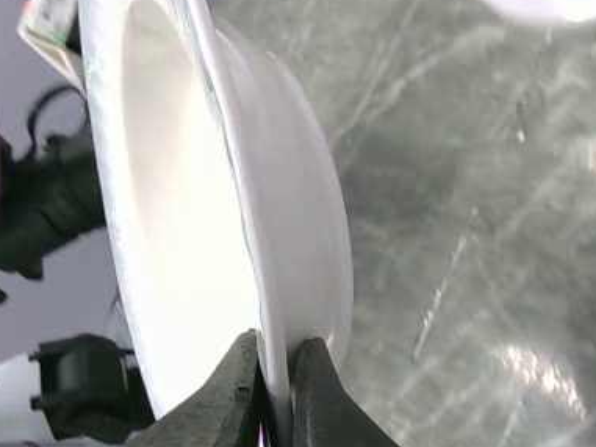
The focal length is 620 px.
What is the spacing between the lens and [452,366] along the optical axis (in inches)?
13.89

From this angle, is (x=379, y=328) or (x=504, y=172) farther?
(x=379, y=328)

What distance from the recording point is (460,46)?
1.312 ft

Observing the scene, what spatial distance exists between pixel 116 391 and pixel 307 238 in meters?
0.430

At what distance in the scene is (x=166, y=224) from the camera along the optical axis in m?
0.258

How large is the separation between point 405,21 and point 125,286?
292 millimetres

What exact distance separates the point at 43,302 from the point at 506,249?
657mm

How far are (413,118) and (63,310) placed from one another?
594 millimetres

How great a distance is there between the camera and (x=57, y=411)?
50.0cm

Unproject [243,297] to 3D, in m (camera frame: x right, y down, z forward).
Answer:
(-0.021, 0.028, 0.232)

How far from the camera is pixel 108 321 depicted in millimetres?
859

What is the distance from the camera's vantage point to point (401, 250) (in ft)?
1.341

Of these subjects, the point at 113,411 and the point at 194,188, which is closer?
the point at 194,188

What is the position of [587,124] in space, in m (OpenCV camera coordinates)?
(0.147, -0.050, 0.314)

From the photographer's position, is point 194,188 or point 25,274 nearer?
point 194,188

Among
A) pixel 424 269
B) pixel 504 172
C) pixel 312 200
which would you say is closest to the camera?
pixel 312 200

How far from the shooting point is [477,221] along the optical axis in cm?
35.9

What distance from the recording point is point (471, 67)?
388mm

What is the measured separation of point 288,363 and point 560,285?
0.227 meters

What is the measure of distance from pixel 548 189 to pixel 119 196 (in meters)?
0.217

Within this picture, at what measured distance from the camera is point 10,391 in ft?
1.641

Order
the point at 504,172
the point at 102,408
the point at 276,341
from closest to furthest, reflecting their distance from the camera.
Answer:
1. the point at 276,341
2. the point at 504,172
3. the point at 102,408

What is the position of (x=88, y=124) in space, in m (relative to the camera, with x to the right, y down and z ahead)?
(-0.127, -0.060, 0.378)
